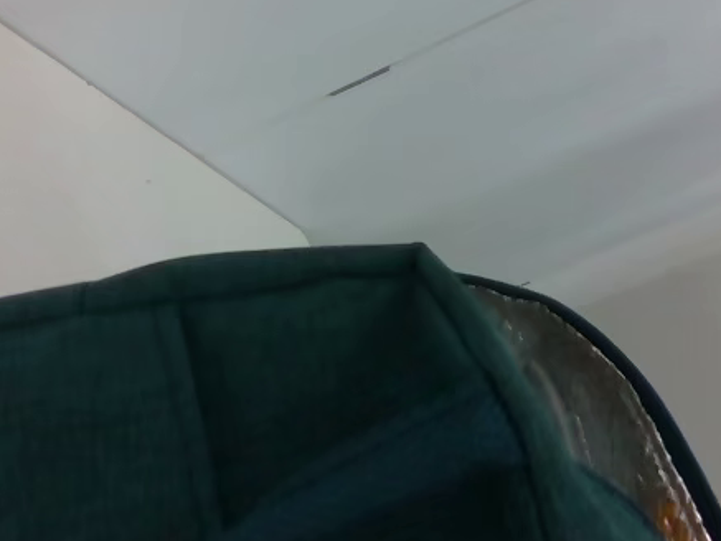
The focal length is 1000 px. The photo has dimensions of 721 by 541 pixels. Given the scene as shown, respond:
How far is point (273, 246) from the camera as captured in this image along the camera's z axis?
2.557 feet

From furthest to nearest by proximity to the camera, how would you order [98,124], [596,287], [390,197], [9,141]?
[596,287]
[390,197]
[98,124]
[9,141]

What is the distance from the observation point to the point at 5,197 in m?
0.424

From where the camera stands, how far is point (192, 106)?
60.7 centimetres

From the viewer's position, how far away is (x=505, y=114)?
754mm

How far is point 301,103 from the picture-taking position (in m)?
0.643

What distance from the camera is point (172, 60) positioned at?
552 mm

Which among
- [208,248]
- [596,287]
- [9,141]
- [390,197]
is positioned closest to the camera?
[9,141]

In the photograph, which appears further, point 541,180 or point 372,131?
point 541,180

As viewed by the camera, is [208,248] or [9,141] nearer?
[9,141]

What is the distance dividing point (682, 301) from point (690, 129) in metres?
0.563

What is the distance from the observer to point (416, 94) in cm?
68.0

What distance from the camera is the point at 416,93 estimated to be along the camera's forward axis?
67.8 centimetres

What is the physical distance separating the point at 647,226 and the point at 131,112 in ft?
2.474

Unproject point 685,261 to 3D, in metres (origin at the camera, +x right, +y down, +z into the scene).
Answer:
(0.450, -0.013, 1.410)

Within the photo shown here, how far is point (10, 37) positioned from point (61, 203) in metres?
0.088

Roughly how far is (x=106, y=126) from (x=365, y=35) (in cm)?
15.9

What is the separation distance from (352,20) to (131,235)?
17.4 cm

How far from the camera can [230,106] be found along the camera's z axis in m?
0.621

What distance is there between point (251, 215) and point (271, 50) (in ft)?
0.659

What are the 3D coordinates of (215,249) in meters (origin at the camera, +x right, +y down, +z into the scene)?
(-0.094, -0.013, 0.650)

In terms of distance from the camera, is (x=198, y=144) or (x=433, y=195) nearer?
(x=198, y=144)

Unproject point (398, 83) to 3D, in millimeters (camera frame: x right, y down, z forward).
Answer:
(25, -123, 656)
